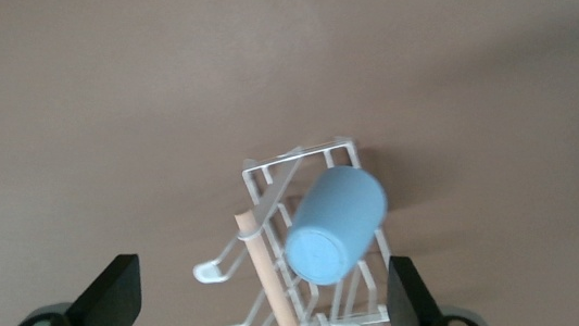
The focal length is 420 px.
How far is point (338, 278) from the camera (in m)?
0.333
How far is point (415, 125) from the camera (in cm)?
44.5
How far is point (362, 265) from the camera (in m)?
0.504
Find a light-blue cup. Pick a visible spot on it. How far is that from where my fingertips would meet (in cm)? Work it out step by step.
Where the fingertips would meet: pixel (263, 281), depth ≈ 16.4 cm
Light-blue cup: pixel (336, 226), depth ≈ 33.5 cm
Ahead = object depth - fingertip depth = 33.5 - 16.4 = 17.1 cm
Right of the fingertips ≈ 4.7 cm
Down from the fingertips ≈ 2.1 cm
Total distance = sqrt(ahead^2 + right^2 + down^2) = sqrt(17.1^2 + 4.7^2 + 2.1^2) = 17.9 cm
